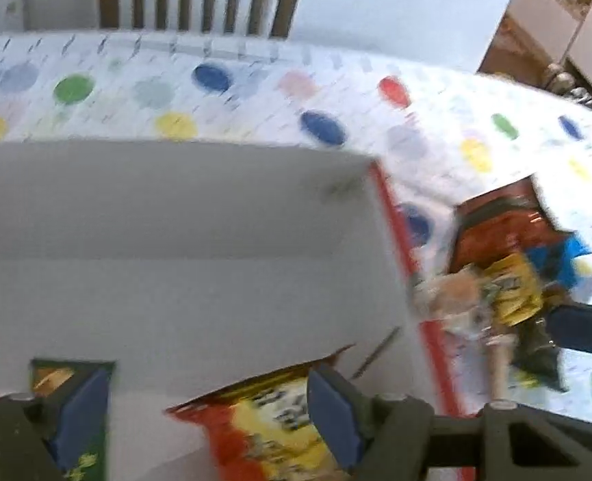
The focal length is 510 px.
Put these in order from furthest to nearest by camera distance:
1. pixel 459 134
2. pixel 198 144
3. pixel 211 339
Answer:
pixel 459 134 > pixel 211 339 > pixel 198 144

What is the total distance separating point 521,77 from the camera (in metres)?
2.372

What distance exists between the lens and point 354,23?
1226mm

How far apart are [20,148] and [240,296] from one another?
6.80 inches

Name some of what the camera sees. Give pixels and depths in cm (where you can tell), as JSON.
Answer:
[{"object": "spotted tablecloth", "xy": [290, 92], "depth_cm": 50.7}, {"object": "box", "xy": [153, 228], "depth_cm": 32.1}, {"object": "green packet", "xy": [88, 464]}]

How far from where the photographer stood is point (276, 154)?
294 millimetres

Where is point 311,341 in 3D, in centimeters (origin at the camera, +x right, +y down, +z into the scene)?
(1.1, 6.7, 33.7)

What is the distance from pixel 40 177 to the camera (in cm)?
26.8

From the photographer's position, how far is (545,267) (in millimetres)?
409

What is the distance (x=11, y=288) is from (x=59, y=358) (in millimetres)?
63

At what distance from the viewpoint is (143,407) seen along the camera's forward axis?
0.922 feet

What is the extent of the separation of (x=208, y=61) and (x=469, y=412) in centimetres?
41.1

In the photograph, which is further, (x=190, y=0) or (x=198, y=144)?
(x=190, y=0)

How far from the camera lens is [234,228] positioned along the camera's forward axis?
0.336 m

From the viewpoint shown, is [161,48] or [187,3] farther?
[187,3]

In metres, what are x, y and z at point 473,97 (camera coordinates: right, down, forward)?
(0.228, -0.177, 0.599)

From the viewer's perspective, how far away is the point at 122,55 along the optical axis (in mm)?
480

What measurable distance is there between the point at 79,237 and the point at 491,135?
459 millimetres
